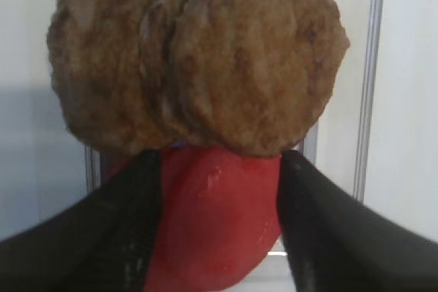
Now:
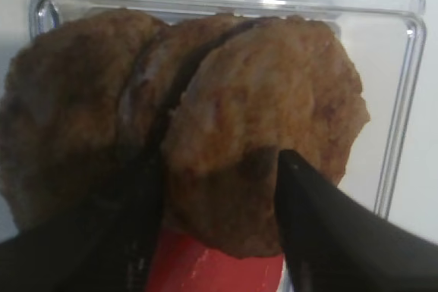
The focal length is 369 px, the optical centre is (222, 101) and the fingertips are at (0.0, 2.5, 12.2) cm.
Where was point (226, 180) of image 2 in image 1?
[222, 75]
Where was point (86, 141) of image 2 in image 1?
[117, 52]
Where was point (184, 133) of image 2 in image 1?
[185, 30]
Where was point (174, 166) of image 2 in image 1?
[178, 56]
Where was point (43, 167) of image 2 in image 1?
[86, 67]
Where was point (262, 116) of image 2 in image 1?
[249, 25]
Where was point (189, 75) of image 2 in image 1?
out of view
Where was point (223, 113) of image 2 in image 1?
[215, 13]
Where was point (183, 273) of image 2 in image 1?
[198, 181]
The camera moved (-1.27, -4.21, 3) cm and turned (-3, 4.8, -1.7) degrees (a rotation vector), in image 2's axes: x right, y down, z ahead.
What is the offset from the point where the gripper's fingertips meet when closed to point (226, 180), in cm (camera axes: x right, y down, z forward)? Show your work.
Same point in image 1: (222, 75)
Lens distortion: small
Corrected for the turn = (222, 75) rotated by (3, -4.8, 1.7) degrees = (192, 55)
Shift in y = 55 - 180 = -125 px
Pixels from centre = 55 - 101 = -46 px
Depth = (focal length × move down - pixels from centre × move ahead) / shift = (369 × (-4.21) - (-46) × 3) / (-125) = (-1553.49 - (-138)) / (-125) = -1415.49 / (-125) = 11.3 cm
Right of the camera = (x - centre x) × depth / focal length = (226 - 222) × 11.3 / 369 = 0.1 cm
Down from the camera = (y - centre y) × depth / focal length = (180 - 101) × 11.3 / 369 = 2.4 cm
Offset = (right, down, depth) - fingertips = (0.1, 2.4, 11.3) - (0.0, 2.5, 12.2) = (0.1, -0.1, -0.9) cm
Is that point where the fingertips would close? yes
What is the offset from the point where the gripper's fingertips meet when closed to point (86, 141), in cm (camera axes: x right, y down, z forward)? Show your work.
Same point in image 1: (117, 52)
Lens distortion: small
Corrected for the turn = (117, 52) rotated by (3, -4.8, 1.7) degrees = (83, 27)
Shift in y = 27 - 141 = -114 px
Pixels from centre = 27 - 101 = -74 px
Depth = (focal length × move down - pixels from centre × move ahead) / shift = (369 × (-4.21) - (-74) × 3) / (-114) = (-1553.49 - (-222)) / (-114) = -1331.49 / (-114) = 11.7 cm
Right of the camera = (x - centre x) × depth / focal length = (86 - 222) × 11.7 / 369 = -4.3 cm
Down from the camera = (y - centre y) × depth / focal length = (141 - 101) × 11.7 / 369 = 1.3 cm
Offset = (right, down, depth) - fingertips = (-4.3, 1.3, 11.7) - (0.0, 2.5, 12.2) = (-4.3, -1.2, -0.5) cm
Is that point where the fingertips would close? maybe
